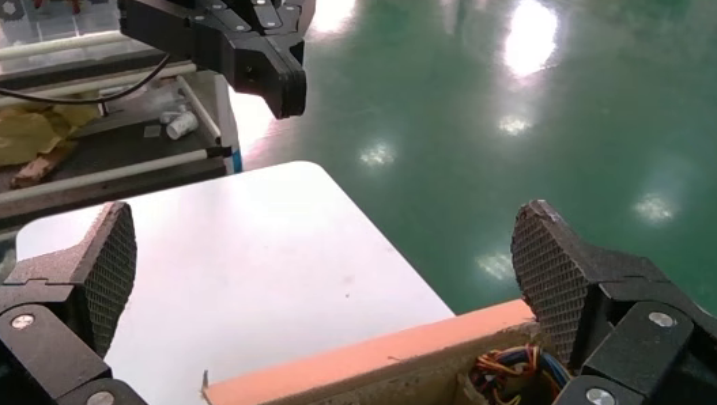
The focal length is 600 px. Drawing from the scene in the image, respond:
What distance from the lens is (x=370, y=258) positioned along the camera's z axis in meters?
0.89

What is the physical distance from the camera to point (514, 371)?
0.45m

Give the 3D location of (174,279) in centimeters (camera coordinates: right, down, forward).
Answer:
(-26.5, 11.1, 83.3)

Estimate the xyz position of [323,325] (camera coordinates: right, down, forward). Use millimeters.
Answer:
(-48, 160, 778)

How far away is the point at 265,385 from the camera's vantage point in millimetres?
424

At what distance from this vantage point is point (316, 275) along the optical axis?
0.85 m

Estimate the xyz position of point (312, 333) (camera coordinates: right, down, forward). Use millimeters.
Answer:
(-61, 169, 766)

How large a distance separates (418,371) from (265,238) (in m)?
0.51

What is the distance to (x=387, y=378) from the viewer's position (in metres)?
0.44

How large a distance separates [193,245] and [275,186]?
198 mm

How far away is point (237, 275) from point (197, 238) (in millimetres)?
112

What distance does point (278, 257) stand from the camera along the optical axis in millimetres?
883

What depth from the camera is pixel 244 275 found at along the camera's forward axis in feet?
2.78

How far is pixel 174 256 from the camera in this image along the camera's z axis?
0.87 m

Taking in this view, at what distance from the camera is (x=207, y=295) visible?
813 millimetres

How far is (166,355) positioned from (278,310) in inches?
6.17
